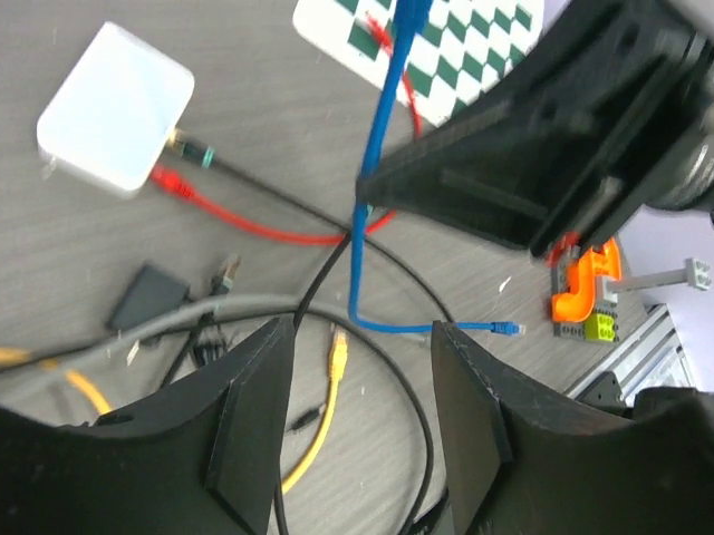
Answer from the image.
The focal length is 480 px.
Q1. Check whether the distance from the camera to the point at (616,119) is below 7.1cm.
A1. No.

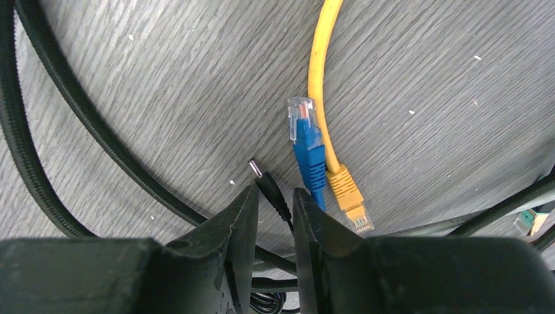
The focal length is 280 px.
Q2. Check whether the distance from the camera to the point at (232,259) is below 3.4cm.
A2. No.

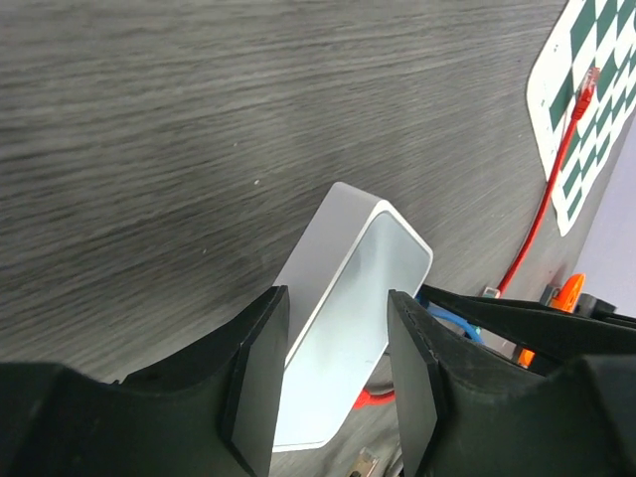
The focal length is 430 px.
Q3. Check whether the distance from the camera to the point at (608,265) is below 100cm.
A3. Yes.

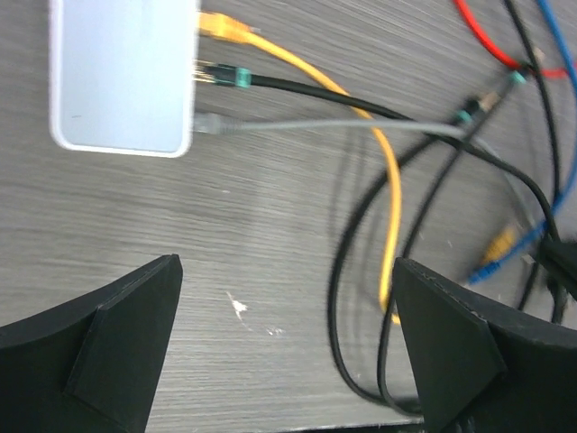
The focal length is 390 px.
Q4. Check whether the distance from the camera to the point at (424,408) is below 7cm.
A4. No.

